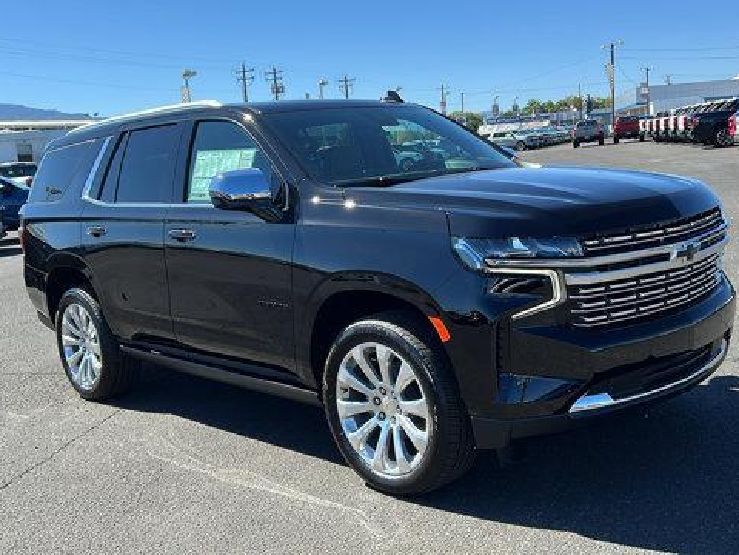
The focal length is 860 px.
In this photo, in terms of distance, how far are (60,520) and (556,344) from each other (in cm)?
251

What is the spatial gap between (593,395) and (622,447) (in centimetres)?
104

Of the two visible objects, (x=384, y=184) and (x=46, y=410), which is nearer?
(x=384, y=184)

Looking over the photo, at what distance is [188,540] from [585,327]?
198cm

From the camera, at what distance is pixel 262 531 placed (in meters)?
3.86

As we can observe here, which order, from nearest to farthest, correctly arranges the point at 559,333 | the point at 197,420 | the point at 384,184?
the point at 559,333 → the point at 384,184 → the point at 197,420

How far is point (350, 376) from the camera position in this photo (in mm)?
4120

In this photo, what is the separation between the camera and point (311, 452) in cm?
479

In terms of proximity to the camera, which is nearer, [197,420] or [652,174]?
[652,174]

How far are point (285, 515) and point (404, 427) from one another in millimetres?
693

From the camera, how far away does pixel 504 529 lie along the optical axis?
3701mm

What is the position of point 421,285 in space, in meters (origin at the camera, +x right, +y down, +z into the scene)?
(0.22, 0.04, 3.71)

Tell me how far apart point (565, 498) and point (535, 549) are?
498 millimetres

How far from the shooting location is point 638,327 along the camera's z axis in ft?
12.1

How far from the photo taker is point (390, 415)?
4.03m

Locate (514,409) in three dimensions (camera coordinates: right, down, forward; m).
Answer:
(0.60, 0.55, 3.56)

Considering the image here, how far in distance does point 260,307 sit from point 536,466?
5.35ft

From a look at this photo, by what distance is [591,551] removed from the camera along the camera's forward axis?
136 inches

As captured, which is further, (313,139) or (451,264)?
(313,139)

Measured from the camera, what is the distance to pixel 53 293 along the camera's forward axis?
6500 mm

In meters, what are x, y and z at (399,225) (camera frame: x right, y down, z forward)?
(0.13, -0.23, 3.83)

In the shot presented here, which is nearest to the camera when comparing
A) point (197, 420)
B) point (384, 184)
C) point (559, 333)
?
point (559, 333)

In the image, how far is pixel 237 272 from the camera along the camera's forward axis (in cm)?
458
